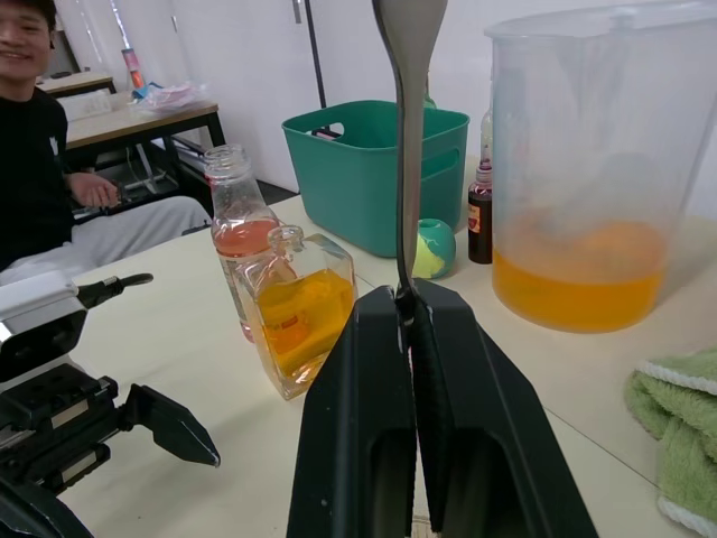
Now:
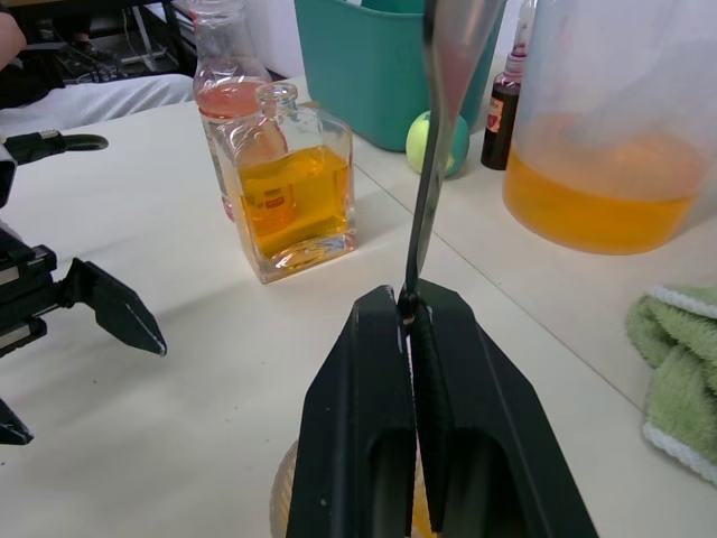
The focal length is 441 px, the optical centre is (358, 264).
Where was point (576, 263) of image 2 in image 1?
[570, 345]
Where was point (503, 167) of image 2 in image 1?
[489, 261]
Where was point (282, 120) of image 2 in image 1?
[292, 257]
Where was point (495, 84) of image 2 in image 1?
[470, 192]
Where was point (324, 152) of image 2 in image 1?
[329, 275]
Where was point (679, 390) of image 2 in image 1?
[682, 461]
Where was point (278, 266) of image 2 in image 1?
[298, 381]
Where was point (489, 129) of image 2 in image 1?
[471, 230]
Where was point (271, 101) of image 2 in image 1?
[281, 243]
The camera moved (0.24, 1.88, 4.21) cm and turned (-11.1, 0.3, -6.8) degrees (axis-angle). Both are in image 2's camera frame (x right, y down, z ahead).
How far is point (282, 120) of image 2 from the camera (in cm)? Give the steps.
Match in image 1: (292, 257)
Lens distortion: small
Corrected for the turn = (292, 257) rotated by (11.1, -0.3, 6.8) degrees = (295, 162)
Disparity in y = 162 - 120 = 42 px
Pixels from centre = 162 - 264 = -102 px
Depth = (focal length * move down - pixels from centre * move ahead) / disparity = (441 * 1.88 - (-102) * 4.21) / 42 = (829.08 - (-429.42)) / 42 = 1258.5 / 42 = 30.0 cm
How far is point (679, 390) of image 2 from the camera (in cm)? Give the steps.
Match in image 1: (682, 461)
Lens distortion: small
Corrected for the turn = (682, 461) rotated by (11.1, -0.3, 6.8) degrees = (637, 398)
Disparity in x = 637 - 679 = -42 px
Pixels from centre = 637 - 358 = 279 px
Depth = (focal length * move right - pixels from centre * move ahead) / disparity = (441 * 0.24 - 279 * 4.21) / (-42) = (105.84 - 1174.59) / (-42) = -1068.75 / (-42) = 25.4 cm
